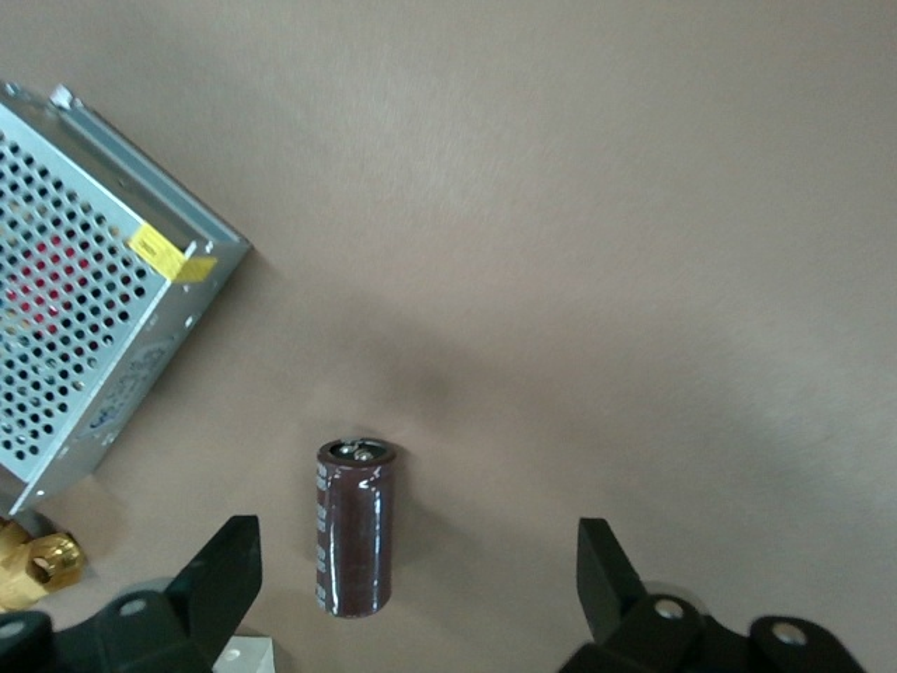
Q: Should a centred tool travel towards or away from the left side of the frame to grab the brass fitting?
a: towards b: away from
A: a: towards
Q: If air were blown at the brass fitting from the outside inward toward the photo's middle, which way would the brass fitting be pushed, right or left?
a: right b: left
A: a: right
